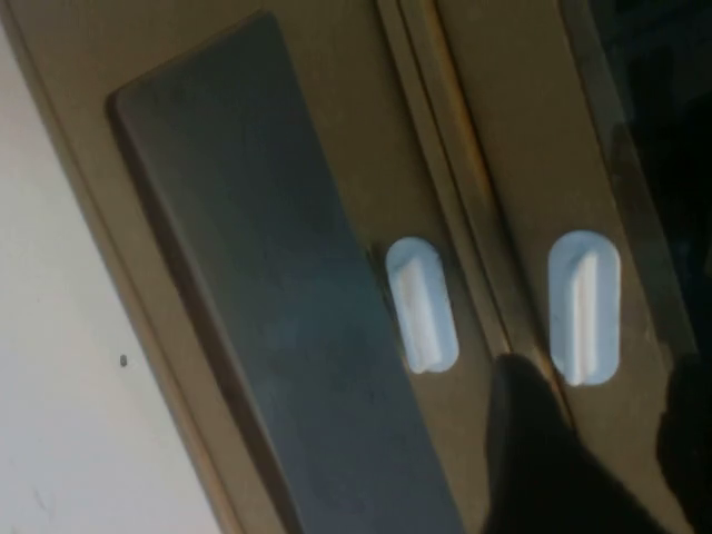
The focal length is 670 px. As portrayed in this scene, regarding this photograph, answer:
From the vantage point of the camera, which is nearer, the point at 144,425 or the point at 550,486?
the point at 550,486

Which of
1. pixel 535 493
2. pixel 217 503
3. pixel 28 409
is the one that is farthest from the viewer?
pixel 217 503

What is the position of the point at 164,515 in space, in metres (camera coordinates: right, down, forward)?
(-0.070, 0.092, 0.259)

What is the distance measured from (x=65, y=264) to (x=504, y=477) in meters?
0.21

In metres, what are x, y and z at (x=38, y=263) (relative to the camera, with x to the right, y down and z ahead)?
(-0.109, -0.004, 0.240)

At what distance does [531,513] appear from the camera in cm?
6.8

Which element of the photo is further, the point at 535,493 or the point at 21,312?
the point at 21,312

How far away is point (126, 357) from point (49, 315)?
3.4cm

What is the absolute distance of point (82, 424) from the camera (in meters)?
0.24

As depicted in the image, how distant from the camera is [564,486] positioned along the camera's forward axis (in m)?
0.07

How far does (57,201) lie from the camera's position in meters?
0.25

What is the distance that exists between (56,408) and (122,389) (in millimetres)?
27

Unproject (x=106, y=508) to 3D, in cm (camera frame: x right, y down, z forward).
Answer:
(-8.5, 8.3, 24.0)

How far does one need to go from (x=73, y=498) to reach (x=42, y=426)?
0.03 meters

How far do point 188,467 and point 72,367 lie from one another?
0.209ft

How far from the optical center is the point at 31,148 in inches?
9.73

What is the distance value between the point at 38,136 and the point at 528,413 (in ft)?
0.72

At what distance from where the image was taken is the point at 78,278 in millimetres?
252

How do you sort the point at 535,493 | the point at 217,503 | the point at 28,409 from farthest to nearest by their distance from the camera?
the point at 217,503 > the point at 28,409 > the point at 535,493

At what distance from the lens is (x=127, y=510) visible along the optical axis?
24.7 centimetres

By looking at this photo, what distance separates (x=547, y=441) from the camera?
0.09 meters

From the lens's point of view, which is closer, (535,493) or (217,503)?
(535,493)

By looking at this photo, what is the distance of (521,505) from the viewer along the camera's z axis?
0.230 feet
